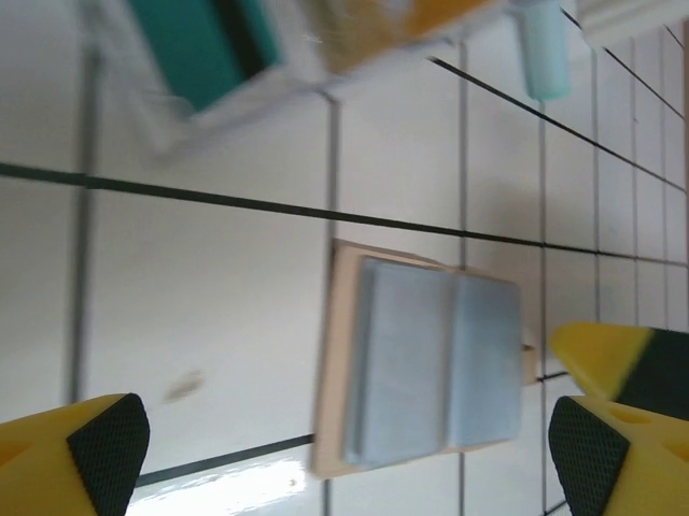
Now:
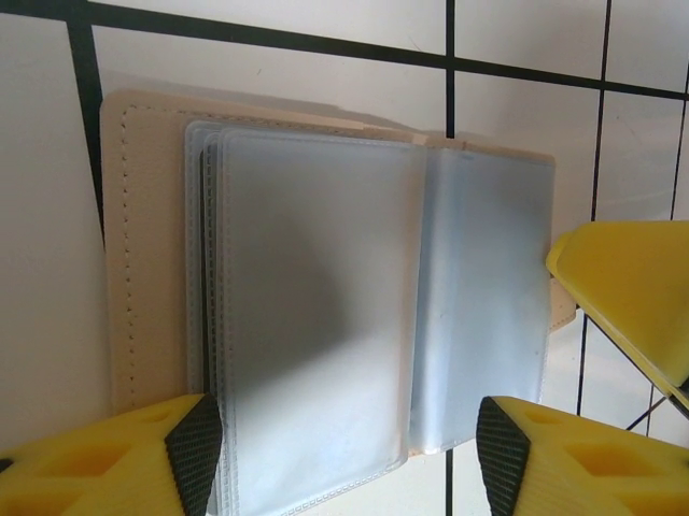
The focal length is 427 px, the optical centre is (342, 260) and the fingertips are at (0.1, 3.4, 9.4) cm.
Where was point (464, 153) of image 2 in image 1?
[472, 279]
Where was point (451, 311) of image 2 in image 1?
[465, 366]
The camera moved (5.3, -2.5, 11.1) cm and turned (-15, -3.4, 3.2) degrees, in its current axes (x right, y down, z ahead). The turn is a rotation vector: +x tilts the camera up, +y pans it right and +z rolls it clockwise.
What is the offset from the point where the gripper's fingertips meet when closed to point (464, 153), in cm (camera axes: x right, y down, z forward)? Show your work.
Same point in image 1: (472, 279)
Lens distortion: small
Corrected for the turn = (472, 279) rotated by (15, 3.4, -3.2) degrees = (502, 156)
Disparity in x = 502 - 464 = 38 px
Pixels from centre = 502 - 342 = 160 px
Depth = (focal length * move right - pixels from centre * move ahead) / disparity = (427 * 5.3 - 160 * 11.1) / 38 = (2263.1 - 1776) / 38 = 487.1 / 38 = 12.8 cm
Right of the camera = (x - centre x) * depth / focal length = (464 - 342) * 12.8 / 427 = 3.7 cm
Down from the camera = (y - centre y) * depth / focal length = (153 - 260) * 12.8 / 427 = -3.2 cm
From the fingertips = (right, down, depth) - fingertips = (3.7, -3.2, 12.8) - (0.1, 3.4, 9.4) = (3.6, -6.6, 3.4) cm
Between the fingers? no
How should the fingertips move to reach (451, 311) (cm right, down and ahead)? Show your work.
Same point in image 1: (465, 366)
Lens distortion: small
Corrected for the turn = (465, 366) rotated by (15, 3.4, -3.2) degrees = (492, 245)
Disparity in y = 245 - 311 = -66 px
Pixels from centre = 245 - 260 = -15 px
Depth = (focal length * move down - pixels from centre * move ahead) / disparity = (427 * (-2.5) - (-15) * 11.1) / (-66) = (-1067.5 - (-166.5)) / (-66) = -901 / (-66) = 13.7 cm
Right of the camera = (x - centre x) * depth / focal length = (451 - 342) * 13.7 / 427 = 3.5 cm
Down from the camera = (y - centre y) * depth / focal length = (311 - 260) * 13.7 / 427 = 1.6 cm
From the fingertips = (right, down, depth) - fingertips = (3.5, 1.6, 13.7) - (0.1, 3.4, 9.4) = (3.4, -1.8, 4.3) cm
Between the fingers? no
